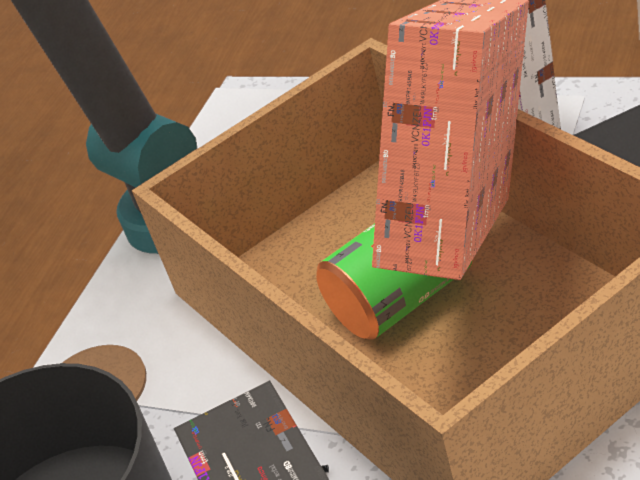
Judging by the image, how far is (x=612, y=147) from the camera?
1.060 meters

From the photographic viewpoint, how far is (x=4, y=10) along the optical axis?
9.583 feet

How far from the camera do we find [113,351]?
1.034 meters

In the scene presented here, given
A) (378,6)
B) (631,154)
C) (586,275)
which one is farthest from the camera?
(378,6)

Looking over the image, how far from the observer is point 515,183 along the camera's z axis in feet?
3.314

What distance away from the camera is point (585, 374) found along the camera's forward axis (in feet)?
2.670

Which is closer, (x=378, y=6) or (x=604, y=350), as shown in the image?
(x=604, y=350)

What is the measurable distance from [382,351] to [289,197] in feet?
0.651

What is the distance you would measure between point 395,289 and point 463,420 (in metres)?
0.206

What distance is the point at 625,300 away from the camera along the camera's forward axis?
805mm

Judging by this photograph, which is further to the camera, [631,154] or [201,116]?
[201,116]

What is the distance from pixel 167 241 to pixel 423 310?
216 millimetres

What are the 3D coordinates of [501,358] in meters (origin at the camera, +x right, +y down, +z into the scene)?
(0.138, 0.090, 0.931)

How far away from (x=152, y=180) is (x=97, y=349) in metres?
0.156

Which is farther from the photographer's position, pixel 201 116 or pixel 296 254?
pixel 201 116

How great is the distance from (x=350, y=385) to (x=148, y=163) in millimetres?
327

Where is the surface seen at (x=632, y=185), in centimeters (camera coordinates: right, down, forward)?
(22.5, -3.9, 88.1)

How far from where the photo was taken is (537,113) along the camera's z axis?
1.076m

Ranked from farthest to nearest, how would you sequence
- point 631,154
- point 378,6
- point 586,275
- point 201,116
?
1. point 378,6
2. point 201,116
3. point 631,154
4. point 586,275

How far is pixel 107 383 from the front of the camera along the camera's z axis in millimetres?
894

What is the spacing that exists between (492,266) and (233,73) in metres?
1.548

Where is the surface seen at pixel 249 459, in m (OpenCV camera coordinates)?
(-0.041, 0.129, 0.715)

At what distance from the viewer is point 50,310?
2056 mm
